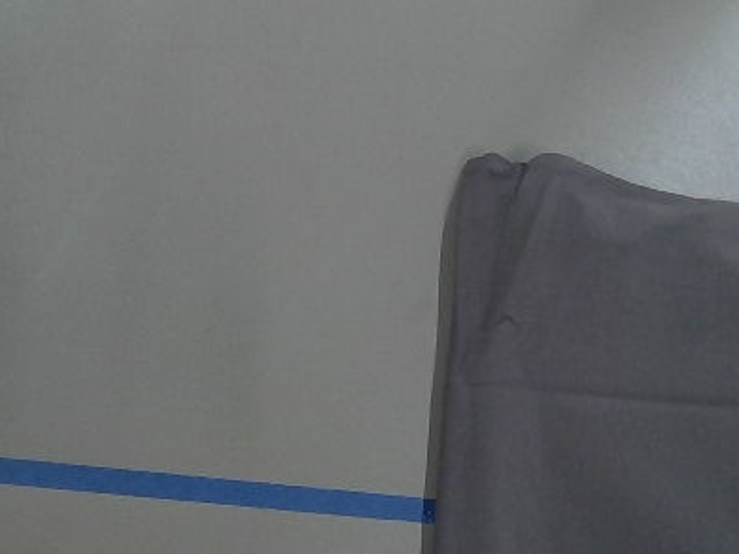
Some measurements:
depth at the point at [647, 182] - 41.2 cm
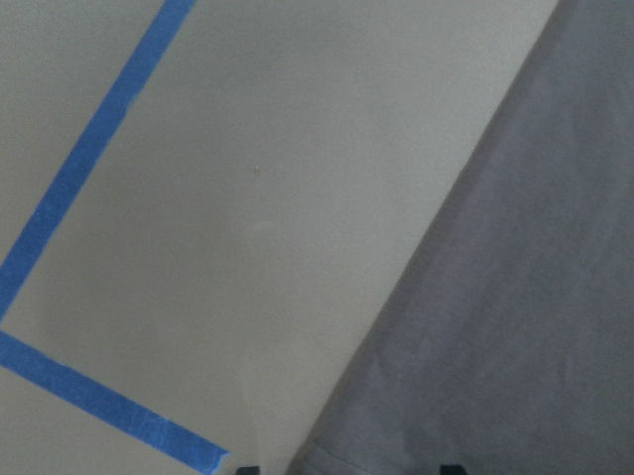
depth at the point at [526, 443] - 16.3 cm
